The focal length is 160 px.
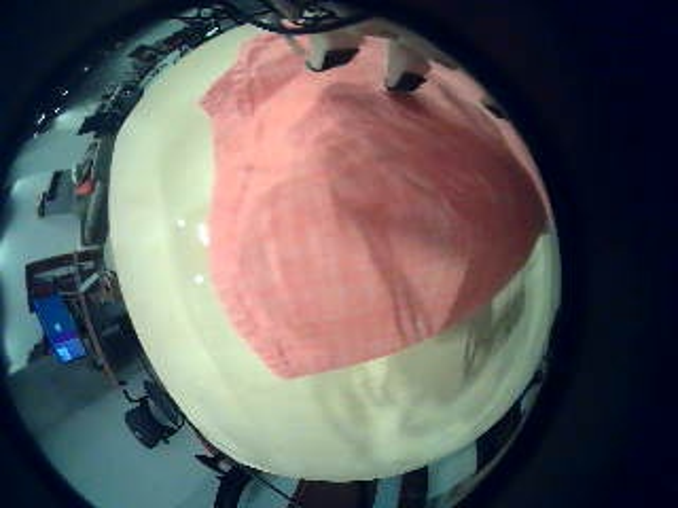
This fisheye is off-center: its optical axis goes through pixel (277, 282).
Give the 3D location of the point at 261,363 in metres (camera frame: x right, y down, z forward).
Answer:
(-0.010, 0.053, 0.096)

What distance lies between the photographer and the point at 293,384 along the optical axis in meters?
0.090

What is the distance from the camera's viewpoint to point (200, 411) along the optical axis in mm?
160

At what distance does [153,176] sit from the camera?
104mm

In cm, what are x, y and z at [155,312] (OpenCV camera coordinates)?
(-12.5, 3.2, 13.7)

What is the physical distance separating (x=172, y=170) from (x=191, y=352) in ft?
0.510

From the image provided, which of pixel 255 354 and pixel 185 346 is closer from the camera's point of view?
pixel 255 354

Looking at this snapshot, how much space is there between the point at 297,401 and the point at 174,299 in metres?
0.122

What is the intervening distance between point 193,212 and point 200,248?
2.5 cm

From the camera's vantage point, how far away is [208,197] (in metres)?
0.085

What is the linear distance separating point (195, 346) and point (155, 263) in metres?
0.081

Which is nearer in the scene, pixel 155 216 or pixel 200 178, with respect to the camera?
pixel 200 178

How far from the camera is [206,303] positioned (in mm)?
103

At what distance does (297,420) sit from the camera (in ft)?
0.321

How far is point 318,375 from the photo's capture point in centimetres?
8.2

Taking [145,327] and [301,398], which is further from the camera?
[145,327]

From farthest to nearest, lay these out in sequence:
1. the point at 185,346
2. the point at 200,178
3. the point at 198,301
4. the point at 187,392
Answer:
the point at 187,392 > the point at 185,346 > the point at 198,301 > the point at 200,178

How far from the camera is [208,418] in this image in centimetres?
15.7

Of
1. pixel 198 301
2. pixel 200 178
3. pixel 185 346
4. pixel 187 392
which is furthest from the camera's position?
pixel 187 392

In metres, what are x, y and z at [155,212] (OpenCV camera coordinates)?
(-0.104, -0.060, 0.109)

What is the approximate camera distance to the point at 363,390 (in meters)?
0.074

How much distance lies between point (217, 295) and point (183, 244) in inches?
1.78

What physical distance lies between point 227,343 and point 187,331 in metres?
0.044
